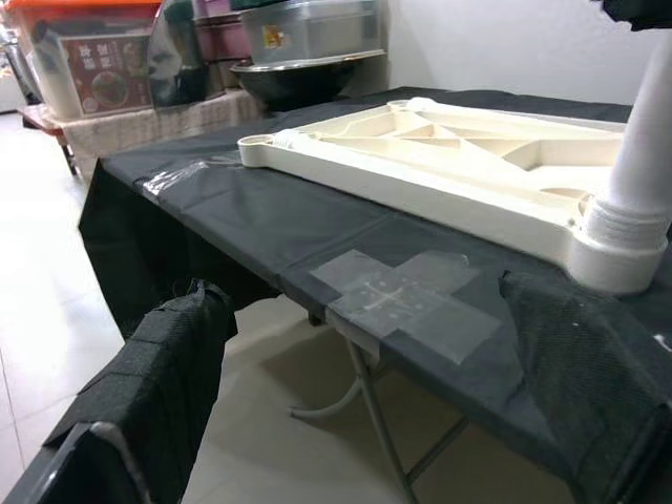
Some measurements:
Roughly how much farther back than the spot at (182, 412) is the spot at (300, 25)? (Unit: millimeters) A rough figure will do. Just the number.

965

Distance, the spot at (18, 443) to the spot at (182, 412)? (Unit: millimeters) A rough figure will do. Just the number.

1324

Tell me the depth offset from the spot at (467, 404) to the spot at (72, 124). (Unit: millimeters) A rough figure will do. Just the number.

837

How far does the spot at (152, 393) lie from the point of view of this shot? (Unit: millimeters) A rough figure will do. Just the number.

67

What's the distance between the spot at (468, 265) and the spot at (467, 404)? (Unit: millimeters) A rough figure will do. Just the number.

143

